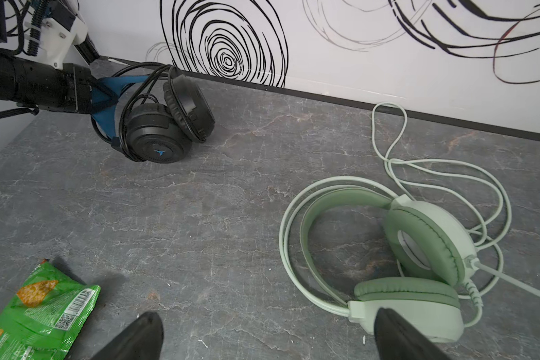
- If the gripper is at the image centre, which way, right or left, must it move in the image to reach the black headphones?
- Left
- To centre the black headphones in a zoomed-in view, which direction should the image itself be dragged, right or left?
- Right
